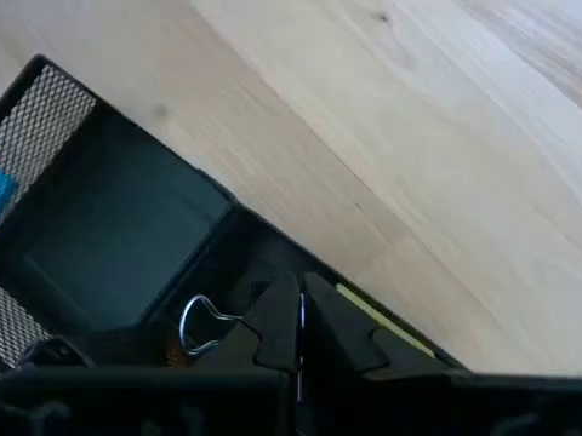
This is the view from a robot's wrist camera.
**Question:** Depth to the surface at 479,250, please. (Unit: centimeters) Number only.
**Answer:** 17.9

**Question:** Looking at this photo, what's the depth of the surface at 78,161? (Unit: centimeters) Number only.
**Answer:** 19.4

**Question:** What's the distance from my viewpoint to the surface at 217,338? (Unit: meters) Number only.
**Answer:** 0.174

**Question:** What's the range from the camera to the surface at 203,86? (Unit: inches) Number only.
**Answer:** 7.9

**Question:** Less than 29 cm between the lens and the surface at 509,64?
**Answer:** Yes.

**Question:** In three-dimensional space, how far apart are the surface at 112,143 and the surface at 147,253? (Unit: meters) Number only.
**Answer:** 0.061

